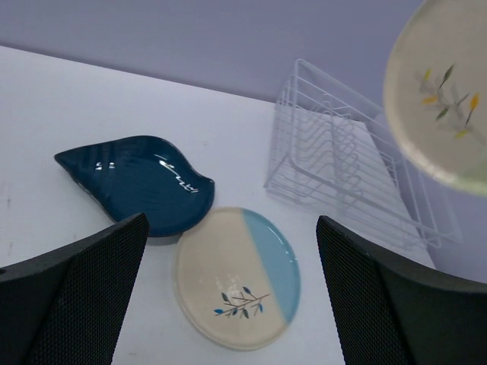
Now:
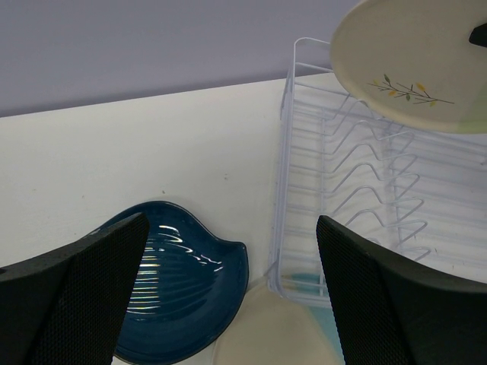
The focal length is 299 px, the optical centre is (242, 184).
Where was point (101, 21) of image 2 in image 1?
[152, 14]
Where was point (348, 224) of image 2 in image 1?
[282, 196]
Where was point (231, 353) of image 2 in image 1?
[189, 250]
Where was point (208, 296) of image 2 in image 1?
[182, 205]
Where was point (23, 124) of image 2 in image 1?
[65, 64]
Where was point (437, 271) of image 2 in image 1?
on the gripper
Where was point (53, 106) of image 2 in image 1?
[87, 61]
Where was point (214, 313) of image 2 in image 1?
[185, 214]
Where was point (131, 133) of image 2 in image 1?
[142, 95]
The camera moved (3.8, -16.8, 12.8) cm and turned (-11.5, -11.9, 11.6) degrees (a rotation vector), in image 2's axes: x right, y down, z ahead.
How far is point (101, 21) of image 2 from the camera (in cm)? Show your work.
Match in image 1: (152, 14)
Lens distortion: small
Without the rotation = (152, 14) rotated by (11.5, 11.9, -11.6) degrees = (168, -45)
Shift in x = 168 − 101 = 67 px
Pixels from centre = 168 − 242 = -74 px
Depth = (focal length × move right − pixels from centre × move ahead) ÷ shift = (299 × 3.8 − (-74) × 12.8) ÷ 67 = (1136.2 − (-947.2)) ÷ 67 = 2083.4 ÷ 67 = 31.1 cm
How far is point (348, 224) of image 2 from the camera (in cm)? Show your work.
Match in image 1: (282, 196)
Lens distortion: small
Without the rotation = (282, 196) rotated by (11.5, 11.9, -11.6) degrees = (344, 119)
Shift in y = 119 − 224 = -105 px
Pixels from centre = 119 − 184 = -65 px
Depth = (focal length × move down − pixels from centre × move ahead) ÷ shift = (299 × (-16.8) − (-65) × 12.8) ÷ (-105) = (-5023.2 − (-832)) ÷ (-105) = -4191.2 ÷ (-105) = 39.9 cm
